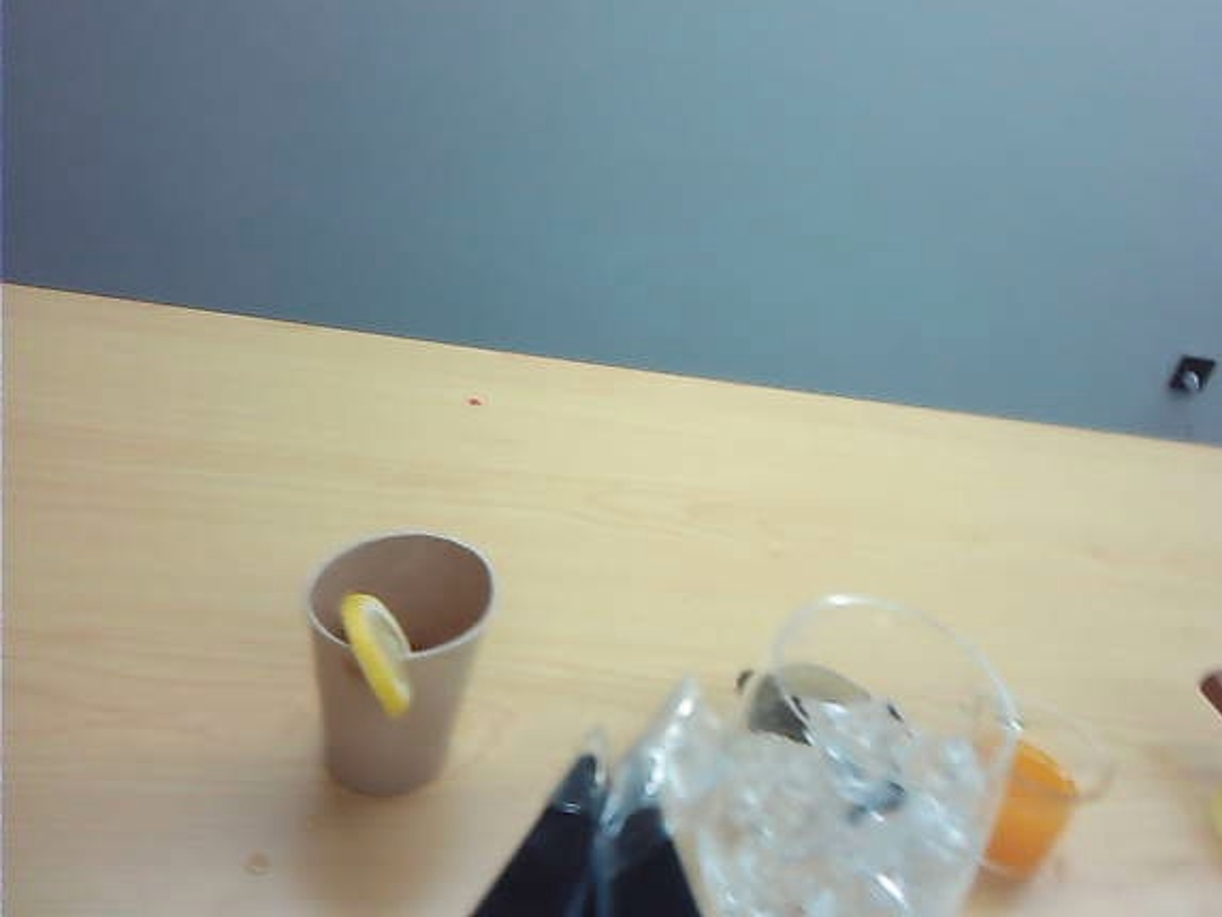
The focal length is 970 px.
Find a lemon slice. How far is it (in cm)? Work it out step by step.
Location: (376, 638)
Endpoints: (358, 594), (408, 710)
Size in the image = sqrt((408 - 358)**2 + (710 - 594)**2) = 126 px
Physical size ~ 4.6 cm
Distance from the camera = focal length * physical size / size in the image = 970 * 4.6 / 126 = 35.4 cm
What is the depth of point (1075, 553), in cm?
70.7
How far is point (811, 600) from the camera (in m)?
0.594
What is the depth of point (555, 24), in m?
1.311
